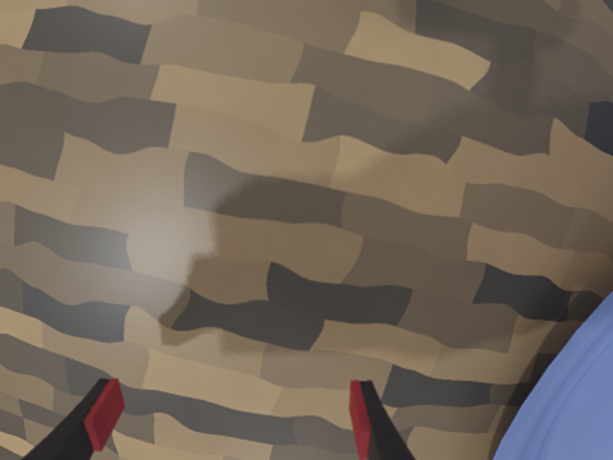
What's the distance to the surface at (x=599, y=222) from the camera position? -> 14.2 cm
If I drew a straight line from the surface at (x=388, y=274) to the surface at (x=599, y=222), how long would it be? -> 9.5 cm
distance camera the surface at (x=317, y=137) -> 13.1 cm
